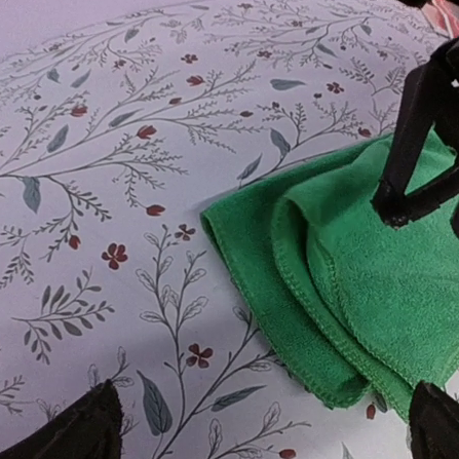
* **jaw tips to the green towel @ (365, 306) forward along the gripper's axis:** 8.3 cm
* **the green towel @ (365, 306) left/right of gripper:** right
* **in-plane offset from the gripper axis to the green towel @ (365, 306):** right: 5.3 cm, then down: 2.8 cm
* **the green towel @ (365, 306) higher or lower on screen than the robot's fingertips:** higher
